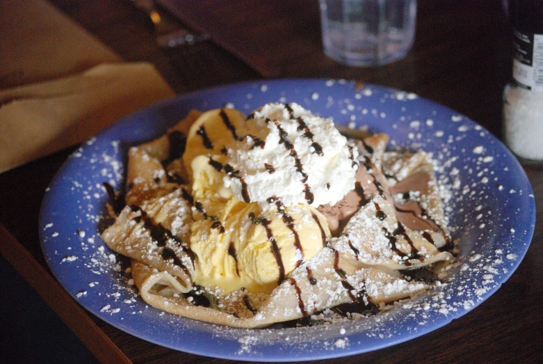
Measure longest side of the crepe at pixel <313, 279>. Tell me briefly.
18.2 centimeters.
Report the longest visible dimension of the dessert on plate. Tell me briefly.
Roughly 17.6 centimeters at its longest.
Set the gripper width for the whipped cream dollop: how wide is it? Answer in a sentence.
My estimate is 6.8 centimeters.
